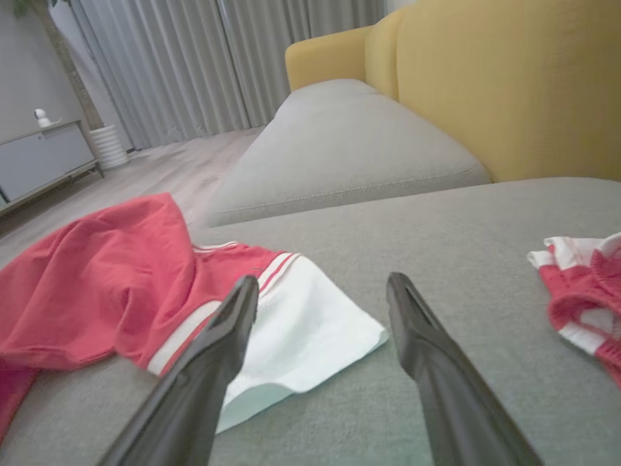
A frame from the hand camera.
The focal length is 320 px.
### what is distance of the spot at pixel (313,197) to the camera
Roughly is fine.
Approx. 58 centimeters

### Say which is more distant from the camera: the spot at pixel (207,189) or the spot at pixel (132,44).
The spot at pixel (132,44)

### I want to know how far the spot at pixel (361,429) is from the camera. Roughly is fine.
Approx. 15 centimeters

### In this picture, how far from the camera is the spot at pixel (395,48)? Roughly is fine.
Approx. 143 centimeters

